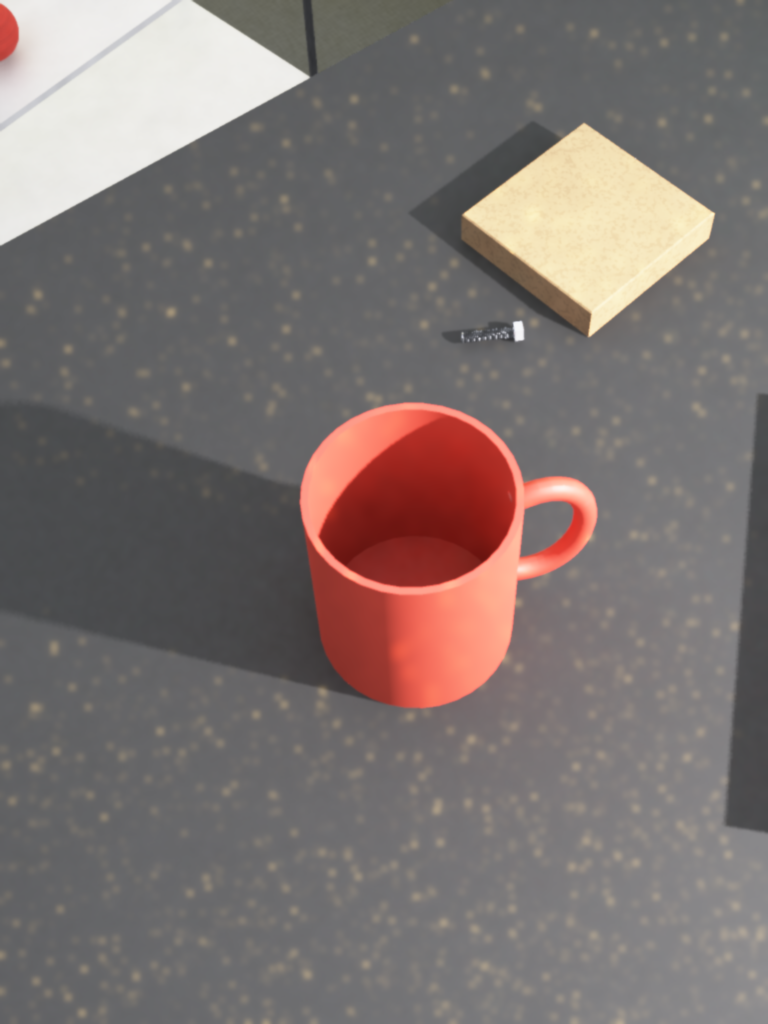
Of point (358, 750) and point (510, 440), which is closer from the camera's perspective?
point (358, 750)

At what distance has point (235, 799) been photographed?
64.7 cm

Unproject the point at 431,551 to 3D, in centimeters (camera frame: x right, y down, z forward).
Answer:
(2.2, 1.9, 70.2)

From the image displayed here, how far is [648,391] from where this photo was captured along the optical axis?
0.75 meters

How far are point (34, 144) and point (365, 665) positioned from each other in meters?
1.29

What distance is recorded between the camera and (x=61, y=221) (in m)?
0.82

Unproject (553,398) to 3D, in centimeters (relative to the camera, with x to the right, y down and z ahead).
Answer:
(8.6, -5.7, 75.0)

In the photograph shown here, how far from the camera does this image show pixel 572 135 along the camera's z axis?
0.81 meters

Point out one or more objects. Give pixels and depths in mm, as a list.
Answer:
- box (586, 228): 779 mm

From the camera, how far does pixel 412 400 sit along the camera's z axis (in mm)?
752

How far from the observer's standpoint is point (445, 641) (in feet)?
2.01

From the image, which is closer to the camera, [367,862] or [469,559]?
[367,862]

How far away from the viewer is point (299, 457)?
0.74 m

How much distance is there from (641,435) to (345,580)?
222 millimetres

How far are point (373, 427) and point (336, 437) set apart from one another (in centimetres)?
2.0

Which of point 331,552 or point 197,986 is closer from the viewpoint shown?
point 197,986

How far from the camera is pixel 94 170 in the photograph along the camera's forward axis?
5.682ft

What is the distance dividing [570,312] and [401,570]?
0.562ft
